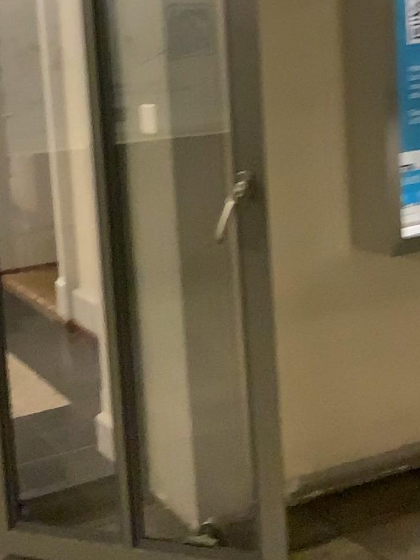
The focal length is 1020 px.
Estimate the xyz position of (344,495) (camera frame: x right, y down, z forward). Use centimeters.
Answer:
(40, 64, 321)

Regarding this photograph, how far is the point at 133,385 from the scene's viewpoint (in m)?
2.73

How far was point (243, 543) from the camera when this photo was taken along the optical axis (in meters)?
2.87

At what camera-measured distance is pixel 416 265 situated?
3.30 metres

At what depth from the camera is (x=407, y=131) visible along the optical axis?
312 centimetres

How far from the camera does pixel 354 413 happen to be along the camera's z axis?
3.28 metres

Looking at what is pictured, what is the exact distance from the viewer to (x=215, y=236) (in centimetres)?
282

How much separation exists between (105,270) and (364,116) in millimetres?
959

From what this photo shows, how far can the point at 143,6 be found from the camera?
2730mm

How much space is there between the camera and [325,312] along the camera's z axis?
10.3 ft

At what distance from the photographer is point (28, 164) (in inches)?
185

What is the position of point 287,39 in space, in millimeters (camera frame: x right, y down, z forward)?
(224, -685, 2895)

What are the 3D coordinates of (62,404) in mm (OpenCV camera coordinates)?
(-539, 450, 3759)
